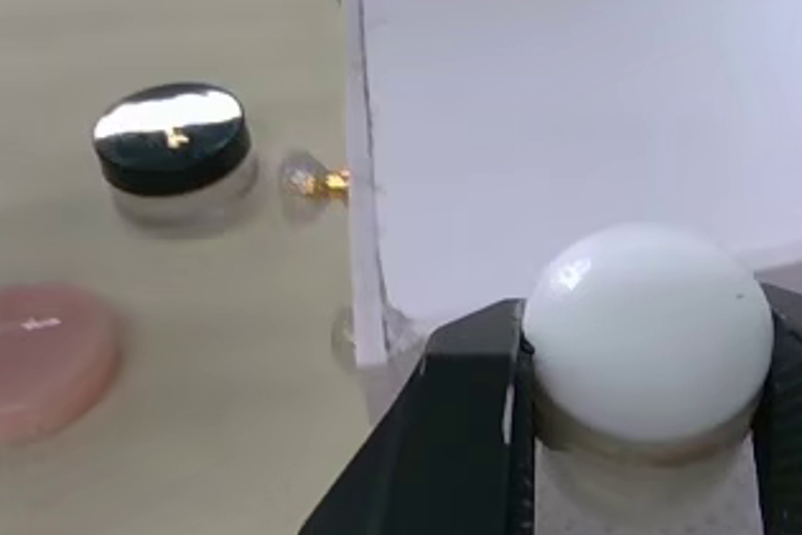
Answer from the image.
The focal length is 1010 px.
Not the length, the width: how wide is the black-lidded compact? 5.1 cm.
Which is closer to where the photo was taken from, the white-capped bottle or the black-lidded compact? The white-capped bottle.
